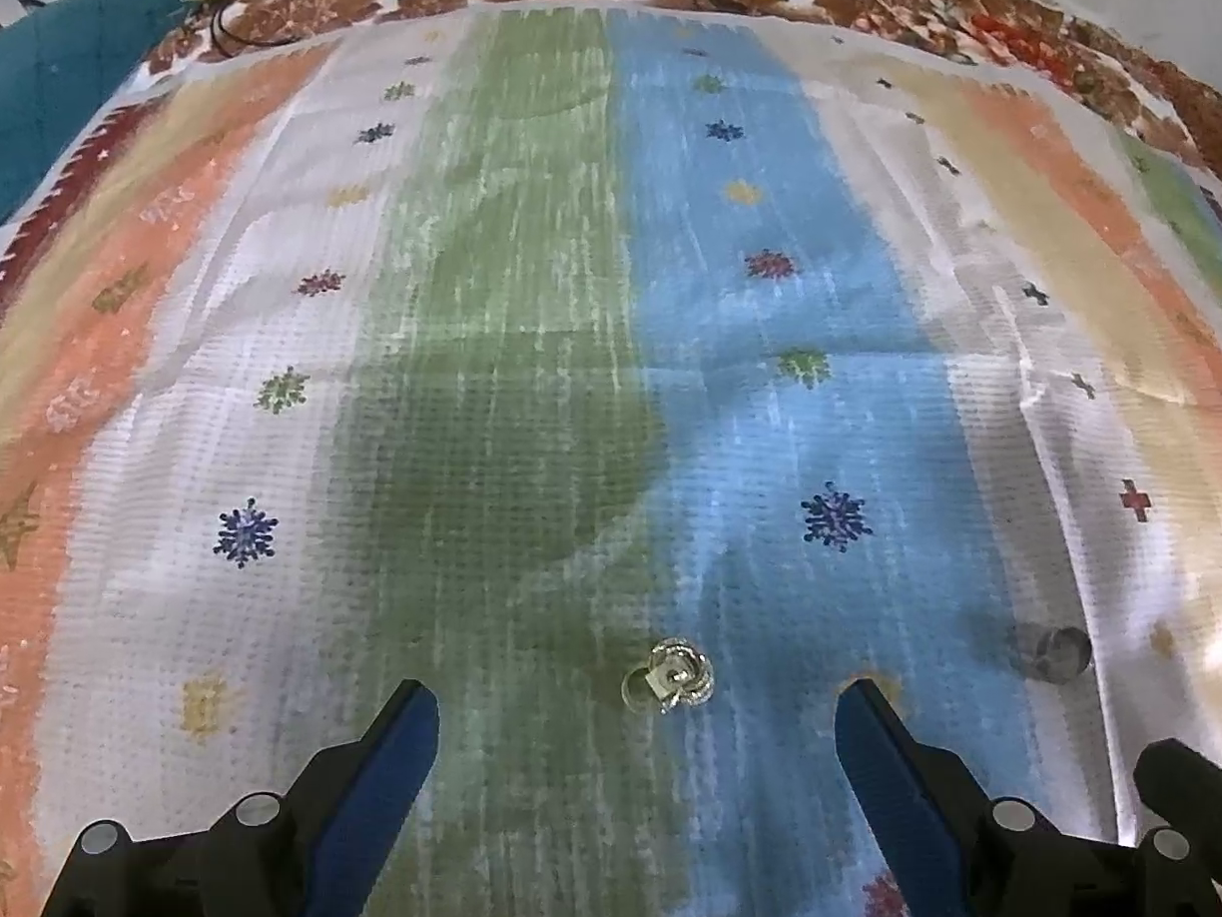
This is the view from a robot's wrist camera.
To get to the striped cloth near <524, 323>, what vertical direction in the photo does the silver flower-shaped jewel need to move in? Up.
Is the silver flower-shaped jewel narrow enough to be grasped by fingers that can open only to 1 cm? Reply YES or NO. NO.
